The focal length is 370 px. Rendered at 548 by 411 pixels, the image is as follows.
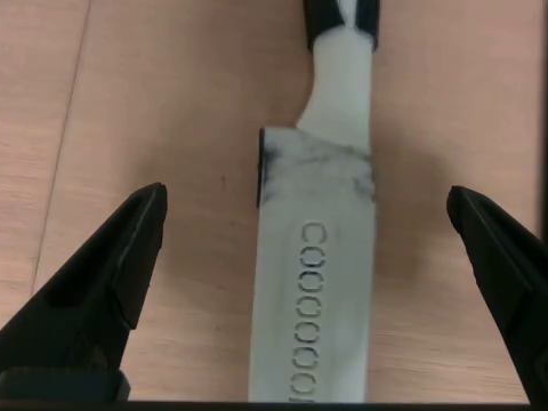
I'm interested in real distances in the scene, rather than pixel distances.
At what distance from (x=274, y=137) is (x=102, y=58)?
0.312ft

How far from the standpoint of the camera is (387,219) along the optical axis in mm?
159

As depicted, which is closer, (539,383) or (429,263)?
(539,383)

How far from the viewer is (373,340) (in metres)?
0.153

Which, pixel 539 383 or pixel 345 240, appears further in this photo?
pixel 345 240

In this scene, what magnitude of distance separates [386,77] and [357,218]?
75 millimetres

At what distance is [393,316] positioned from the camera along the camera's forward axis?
0.154 meters

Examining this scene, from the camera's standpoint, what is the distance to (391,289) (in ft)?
0.510

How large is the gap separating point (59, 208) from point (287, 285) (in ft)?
0.344

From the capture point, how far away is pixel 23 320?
7.4 cm

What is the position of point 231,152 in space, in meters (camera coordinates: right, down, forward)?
(-0.019, -0.023, 0.164)

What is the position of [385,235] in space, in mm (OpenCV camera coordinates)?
(47, 13, 158)

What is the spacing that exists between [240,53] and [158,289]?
0.111m

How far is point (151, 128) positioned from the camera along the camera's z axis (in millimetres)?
166

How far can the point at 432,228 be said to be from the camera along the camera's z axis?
0.158 metres

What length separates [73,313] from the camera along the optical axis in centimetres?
7.6

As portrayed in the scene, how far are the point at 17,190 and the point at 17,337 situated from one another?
0.116m

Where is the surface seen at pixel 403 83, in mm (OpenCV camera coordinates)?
(59, -55, 167)

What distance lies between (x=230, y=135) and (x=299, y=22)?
0.204ft

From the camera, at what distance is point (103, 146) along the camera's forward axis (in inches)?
6.51

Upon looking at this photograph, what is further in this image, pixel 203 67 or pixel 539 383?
pixel 203 67
